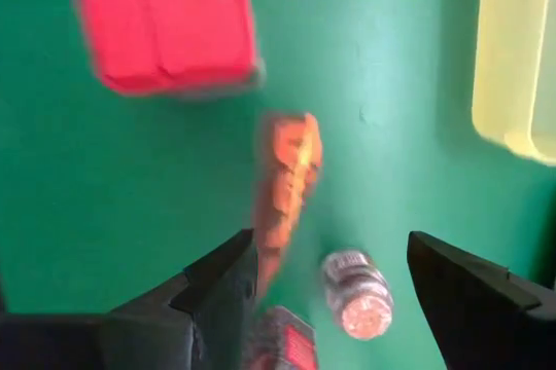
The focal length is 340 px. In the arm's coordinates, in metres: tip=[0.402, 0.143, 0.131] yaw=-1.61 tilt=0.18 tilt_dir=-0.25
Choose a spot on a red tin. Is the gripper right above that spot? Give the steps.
Red tin: at (283, 348)
Where the gripper would land: (311, 179)
Error right in the image: about -0.021 m
Error up in the image: about -0.108 m
Image right, in the arm's axes = (cos(yaw), sin(yaw)) = (cos(-1.61), sin(-1.61)) = (-0.039, -0.999)
Image up, in the arm's axes = (-sin(yaw), cos(yaw)) = (0.999, -0.039)
Move = error right * image right + error up * image up = -0.021 * (-0.039, -0.999) + (-0.108) * (0.999, -0.039) = (-0.107, 0.025) m
Goal = tip + move = (0.402, 0.143) + (-0.107, 0.025) = (0.295, 0.168) m
Length of the move = sqrt((-0.107)^2 + 0.025^2) = 0.110 m
Lined up (within 0.02 m)? 0.110 >= 0.02, so no
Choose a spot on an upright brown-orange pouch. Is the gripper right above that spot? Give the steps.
Upright brown-orange pouch: at (283, 195)
Where the gripper would land: (311, 179)
Error right in the image: about -0.018 m
Error up in the image: about 0.009 m (measured in the arm's xy plane; from this camera angle, the point appears below the landing spot)
Image right, in the arm's axes = (cos(yaw), sin(yaw)) = (cos(-1.61), sin(-1.61)) = (-0.039, -0.999)
Image up, in the arm's axes = (-sin(yaw), cos(yaw)) = (0.999, -0.039)
Move = error right * image right + error up * image up = -0.018 * (-0.039, -0.999) + 0.009 * (0.999, -0.039) = (0.010, 0.018) m
Goal = tip + move = (0.402, 0.143) + (0.010, 0.018) = (0.412, 0.161) m
Length of the move = sqrt(0.010^2 + 0.018^2) = 0.021 m
Lined up (within 0.02 m)? 0.021 >= 0.02, so no
